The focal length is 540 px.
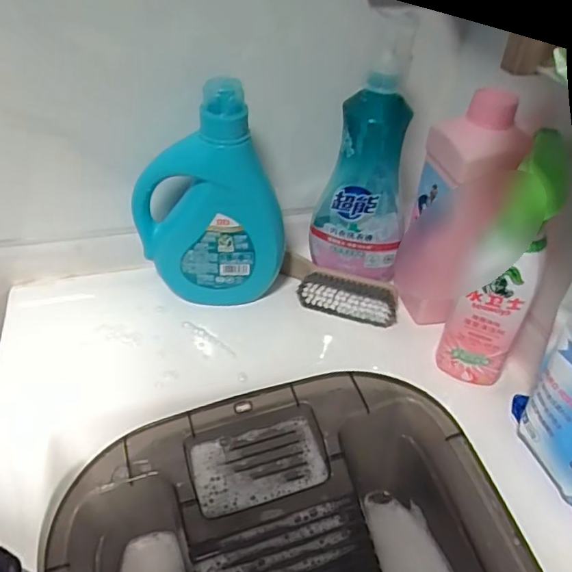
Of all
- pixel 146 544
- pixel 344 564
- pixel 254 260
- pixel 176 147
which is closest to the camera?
pixel 344 564

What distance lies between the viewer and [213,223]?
53.0cm

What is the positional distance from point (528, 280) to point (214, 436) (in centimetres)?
29.5

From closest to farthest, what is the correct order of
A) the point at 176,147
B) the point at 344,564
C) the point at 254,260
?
the point at 344,564
the point at 176,147
the point at 254,260

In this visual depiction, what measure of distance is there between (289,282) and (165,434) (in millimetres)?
239

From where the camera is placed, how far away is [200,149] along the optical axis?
19.77 inches

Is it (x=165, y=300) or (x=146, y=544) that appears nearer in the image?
(x=146, y=544)

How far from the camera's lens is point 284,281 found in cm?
64.5

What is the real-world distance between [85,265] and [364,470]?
0.384m

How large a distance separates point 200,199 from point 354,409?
0.249m

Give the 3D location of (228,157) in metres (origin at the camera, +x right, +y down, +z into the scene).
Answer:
(-0.054, -0.121, 0.507)

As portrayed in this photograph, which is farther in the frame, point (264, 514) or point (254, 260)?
point (254, 260)

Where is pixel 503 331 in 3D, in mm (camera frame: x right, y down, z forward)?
(196, 41, 486)

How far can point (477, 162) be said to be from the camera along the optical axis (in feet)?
1.563

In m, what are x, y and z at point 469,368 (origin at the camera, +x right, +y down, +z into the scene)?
(0.178, 0.080, 0.521)

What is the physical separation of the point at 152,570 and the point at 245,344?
0.224 m

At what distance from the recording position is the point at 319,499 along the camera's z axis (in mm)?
426

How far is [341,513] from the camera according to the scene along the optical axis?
422 mm

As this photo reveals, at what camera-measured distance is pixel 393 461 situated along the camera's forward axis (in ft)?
1.641

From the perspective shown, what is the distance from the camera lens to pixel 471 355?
0.511 m

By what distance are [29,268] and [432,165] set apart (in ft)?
1.515

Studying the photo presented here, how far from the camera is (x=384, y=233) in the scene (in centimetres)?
58.0

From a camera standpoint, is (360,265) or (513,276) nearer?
(513,276)
